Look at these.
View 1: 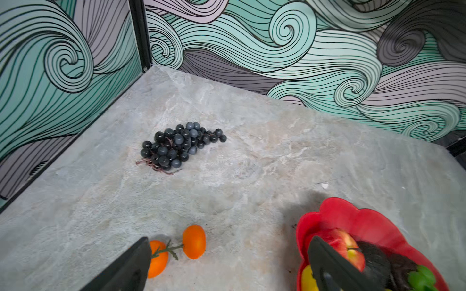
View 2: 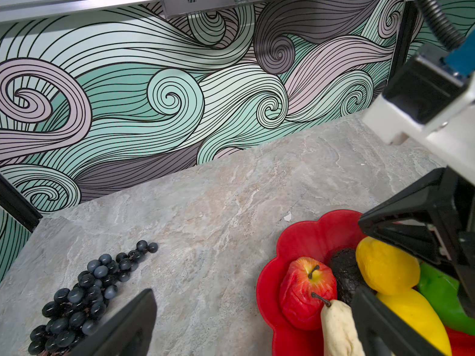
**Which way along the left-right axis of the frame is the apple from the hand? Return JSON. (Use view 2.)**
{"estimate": "right"}

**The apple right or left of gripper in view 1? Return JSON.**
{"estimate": "right"}

